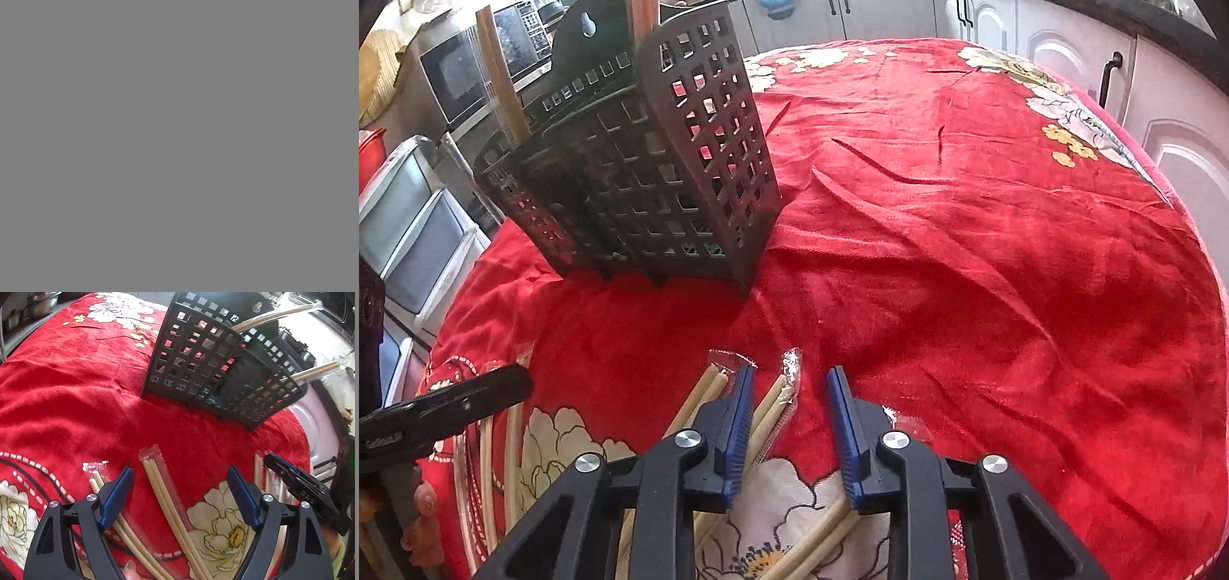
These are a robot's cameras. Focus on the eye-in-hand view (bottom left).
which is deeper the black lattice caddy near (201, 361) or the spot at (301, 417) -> the spot at (301, 417)
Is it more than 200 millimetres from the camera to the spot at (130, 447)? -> no
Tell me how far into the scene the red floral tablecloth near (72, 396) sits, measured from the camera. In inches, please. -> about 4.1 inches
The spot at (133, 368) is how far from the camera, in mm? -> about 157 millimetres
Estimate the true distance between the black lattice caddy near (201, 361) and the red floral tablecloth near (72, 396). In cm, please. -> about 12.4 centimetres
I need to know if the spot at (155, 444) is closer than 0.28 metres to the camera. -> yes
